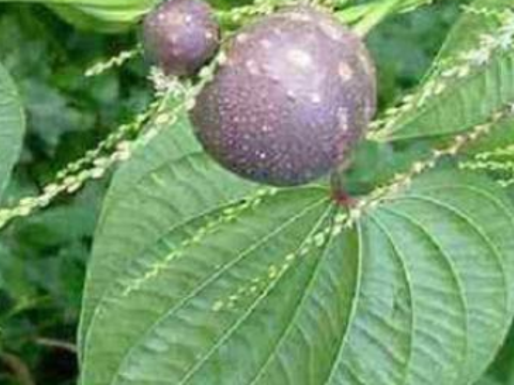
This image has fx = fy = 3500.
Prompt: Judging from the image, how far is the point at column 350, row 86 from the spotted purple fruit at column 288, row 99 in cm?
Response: 1.7

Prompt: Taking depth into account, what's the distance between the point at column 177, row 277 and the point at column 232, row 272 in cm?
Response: 1.5

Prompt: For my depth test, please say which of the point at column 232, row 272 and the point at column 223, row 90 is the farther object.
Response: point at column 232, row 272

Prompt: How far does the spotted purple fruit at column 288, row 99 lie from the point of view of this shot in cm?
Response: 77.7

